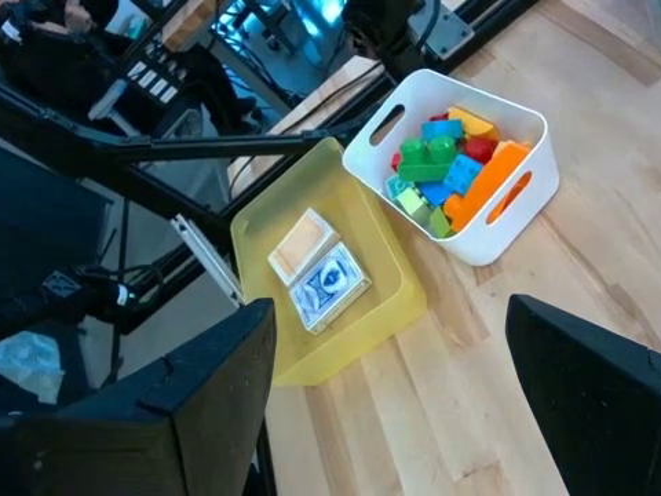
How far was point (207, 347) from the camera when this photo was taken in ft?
0.260

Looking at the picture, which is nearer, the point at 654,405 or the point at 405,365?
the point at 654,405

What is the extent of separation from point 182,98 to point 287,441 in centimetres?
160.5

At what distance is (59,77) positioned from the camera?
1685 millimetres

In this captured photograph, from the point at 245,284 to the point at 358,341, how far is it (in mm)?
178

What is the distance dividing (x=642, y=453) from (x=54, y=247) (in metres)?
3.420

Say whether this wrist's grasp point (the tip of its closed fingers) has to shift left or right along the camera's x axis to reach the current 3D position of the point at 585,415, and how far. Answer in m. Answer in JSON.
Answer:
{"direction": "right", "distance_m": 0.026}

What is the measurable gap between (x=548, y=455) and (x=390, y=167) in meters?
0.329

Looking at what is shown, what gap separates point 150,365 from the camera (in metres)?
0.073

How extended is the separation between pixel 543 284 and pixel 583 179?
0.107 metres

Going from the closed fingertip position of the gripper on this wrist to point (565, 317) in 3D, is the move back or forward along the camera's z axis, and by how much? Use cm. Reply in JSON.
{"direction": "back", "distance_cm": 2.0}

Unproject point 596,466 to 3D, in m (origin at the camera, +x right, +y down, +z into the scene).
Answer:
(0.045, 0.037, 0.072)

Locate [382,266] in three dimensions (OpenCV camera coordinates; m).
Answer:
(0.058, 0.021, 0.497)

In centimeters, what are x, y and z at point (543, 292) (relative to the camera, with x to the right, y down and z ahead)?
(18.6, 3.9, 37.9)

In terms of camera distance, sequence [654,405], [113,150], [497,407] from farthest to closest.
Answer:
[113,150], [497,407], [654,405]

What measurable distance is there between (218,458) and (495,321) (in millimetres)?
365

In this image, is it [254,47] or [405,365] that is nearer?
[405,365]

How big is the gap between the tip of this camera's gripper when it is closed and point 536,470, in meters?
0.302

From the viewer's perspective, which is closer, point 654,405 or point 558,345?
point 654,405

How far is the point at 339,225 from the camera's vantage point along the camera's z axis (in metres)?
0.569

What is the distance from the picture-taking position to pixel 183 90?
5.685ft

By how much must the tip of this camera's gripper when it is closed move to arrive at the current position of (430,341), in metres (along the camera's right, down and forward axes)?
(0.080, 0.072, 0.322)

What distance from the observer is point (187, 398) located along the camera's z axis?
63 millimetres

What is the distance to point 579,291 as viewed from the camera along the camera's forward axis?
1.187ft

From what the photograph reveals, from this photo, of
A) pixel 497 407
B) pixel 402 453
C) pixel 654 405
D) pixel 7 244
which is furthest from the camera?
pixel 7 244

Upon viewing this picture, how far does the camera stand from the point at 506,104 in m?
0.396

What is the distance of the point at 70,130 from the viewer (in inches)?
20.33
